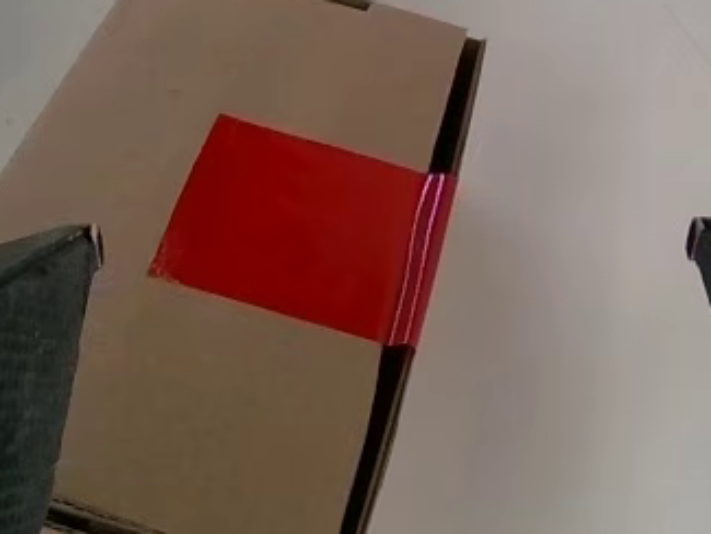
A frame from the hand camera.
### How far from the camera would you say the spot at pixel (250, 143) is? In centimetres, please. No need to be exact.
19 cm

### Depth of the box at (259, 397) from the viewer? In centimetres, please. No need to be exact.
16 cm

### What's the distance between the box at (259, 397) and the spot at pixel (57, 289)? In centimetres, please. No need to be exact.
8 cm

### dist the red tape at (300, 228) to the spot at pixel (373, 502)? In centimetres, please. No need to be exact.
6 cm

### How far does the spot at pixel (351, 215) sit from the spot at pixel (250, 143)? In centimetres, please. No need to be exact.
3 cm

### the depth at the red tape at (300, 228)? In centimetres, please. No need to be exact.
18 cm

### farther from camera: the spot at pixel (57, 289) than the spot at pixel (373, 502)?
No

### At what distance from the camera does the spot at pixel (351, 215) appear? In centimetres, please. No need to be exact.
18 cm

